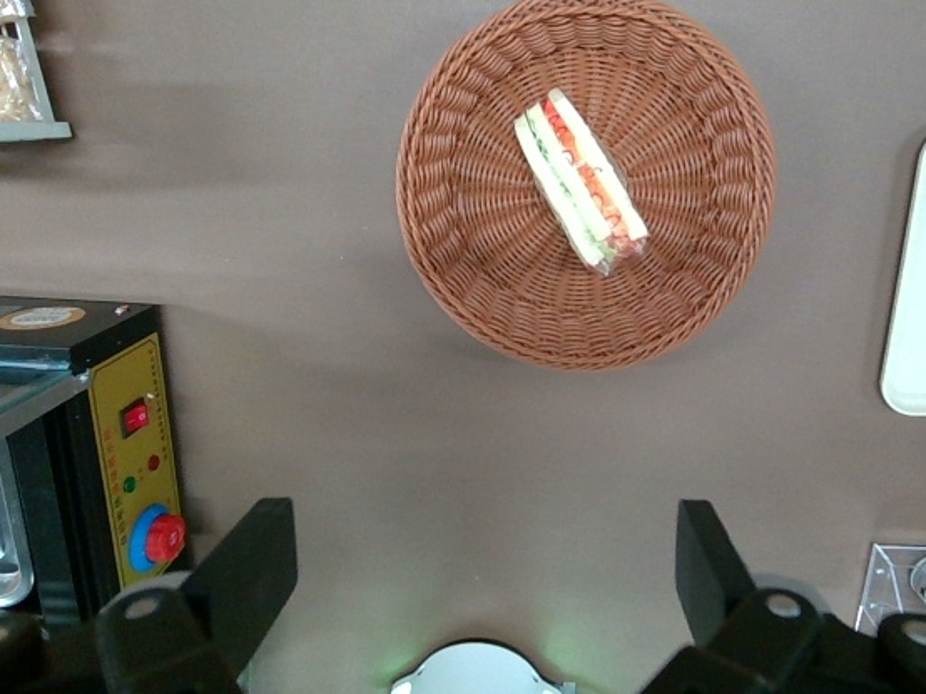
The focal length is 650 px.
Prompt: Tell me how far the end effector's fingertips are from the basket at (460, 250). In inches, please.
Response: 16.0 inches.

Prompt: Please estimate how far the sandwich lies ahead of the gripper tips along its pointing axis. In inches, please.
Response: 12.3 inches.

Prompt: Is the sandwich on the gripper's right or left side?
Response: Right.

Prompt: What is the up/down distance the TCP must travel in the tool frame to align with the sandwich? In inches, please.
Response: 3.4 inches up.

